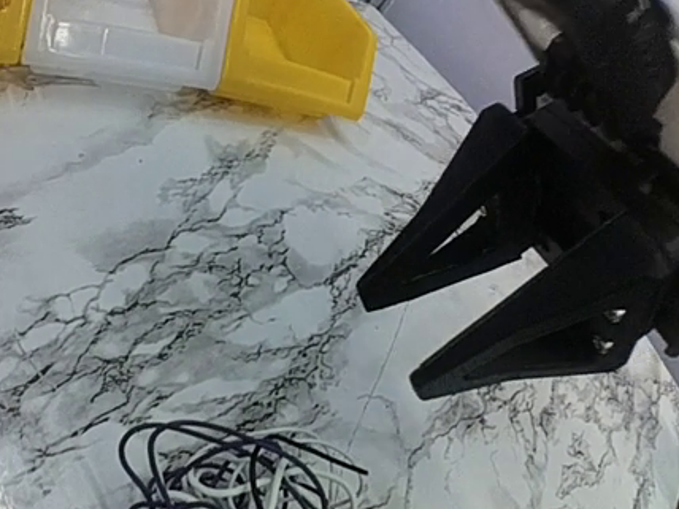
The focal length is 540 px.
Query: What is the direct line distance between point 67,64 and point 89,37?
Options: 19 mm | 81 mm | 39 mm
Result: 19 mm
Query: Say how far point 587,2 is from point 665,233.
Options: 345 mm | 207 mm | 125 mm | 75 mm
Result: 75 mm
Query: From where the camera stands, is point 356,91 or point 89,37 closer?
Options: point 356,91 | point 89,37
Result: point 89,37
